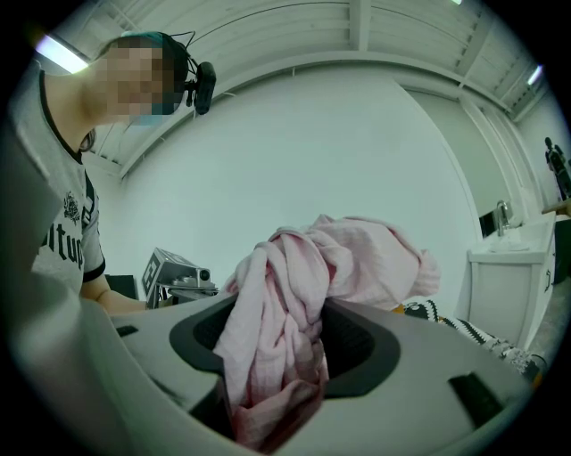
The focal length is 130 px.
What depth does the camera see pixel (313, 138) at? In cm, please. No need to be exact. Number only.
Answer:
78
Estimate how far from the lens pixel (290, 103) is. In cm, please. No need to be exact. Number only.
Answer:
81
Depth estimate for pixel (358, 191), please. In cm, please. No need to be exact. Number only.
Answer:
74
Depth reading at pixel (366, 207)? In cm, please. No need to be exact. Number only.
Answer:
71
Depth estimate for pixel (349, 201), please. In cm, please. No need to be exact. Number only.
Answer:
74
